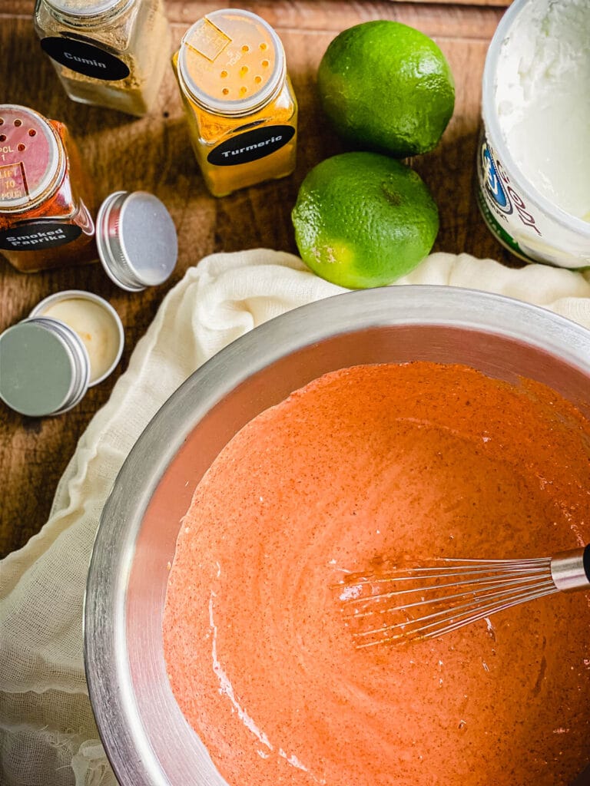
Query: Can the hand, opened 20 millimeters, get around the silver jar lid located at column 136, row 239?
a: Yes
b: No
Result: b
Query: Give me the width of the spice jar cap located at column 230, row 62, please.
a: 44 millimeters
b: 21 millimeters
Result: a
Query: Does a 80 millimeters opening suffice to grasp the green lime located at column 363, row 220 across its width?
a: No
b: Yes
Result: b
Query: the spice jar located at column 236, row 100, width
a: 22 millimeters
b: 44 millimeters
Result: b
